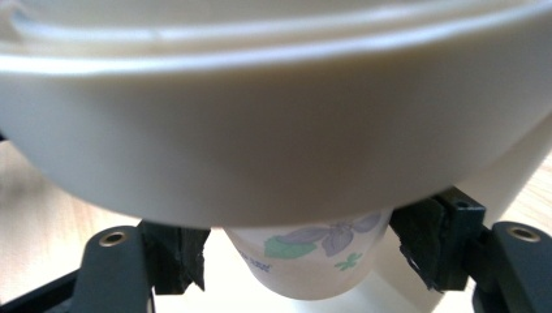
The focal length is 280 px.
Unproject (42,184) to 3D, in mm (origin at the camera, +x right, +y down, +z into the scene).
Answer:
(-241, 28, 291)

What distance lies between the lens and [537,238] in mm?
63

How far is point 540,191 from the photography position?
0.792 feet

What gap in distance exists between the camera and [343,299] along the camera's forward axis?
17.5 centimetres

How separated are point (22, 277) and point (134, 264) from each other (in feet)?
0.772

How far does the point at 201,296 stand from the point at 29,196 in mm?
221

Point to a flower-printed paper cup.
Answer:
(319, 257)

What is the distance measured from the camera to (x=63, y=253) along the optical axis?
225mm

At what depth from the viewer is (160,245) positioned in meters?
0.067

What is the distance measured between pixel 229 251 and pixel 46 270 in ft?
0.463

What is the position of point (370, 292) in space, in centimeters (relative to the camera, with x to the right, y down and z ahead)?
(6.0, 8.6, 17.8)

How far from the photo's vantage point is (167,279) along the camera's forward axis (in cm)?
6.9

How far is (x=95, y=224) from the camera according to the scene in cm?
24.6

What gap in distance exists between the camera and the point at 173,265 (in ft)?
0.224

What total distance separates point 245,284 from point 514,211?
0.221 m
